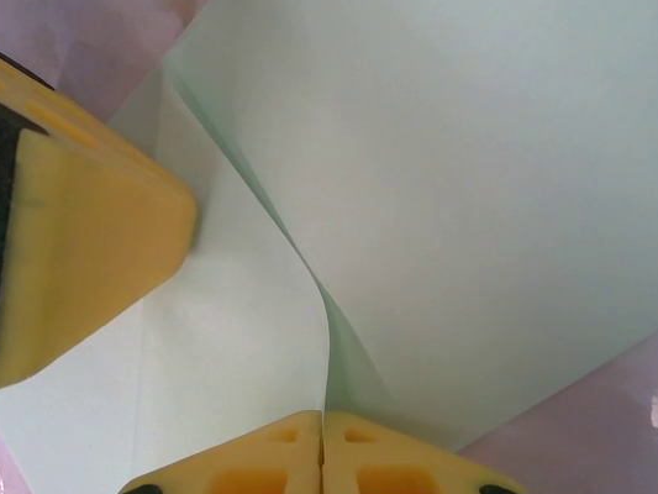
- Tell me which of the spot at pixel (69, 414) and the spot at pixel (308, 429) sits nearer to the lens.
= spot at pixel (308, 429)
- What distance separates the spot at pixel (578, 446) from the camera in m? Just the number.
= 0.079
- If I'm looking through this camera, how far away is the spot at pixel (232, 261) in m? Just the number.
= 0.096
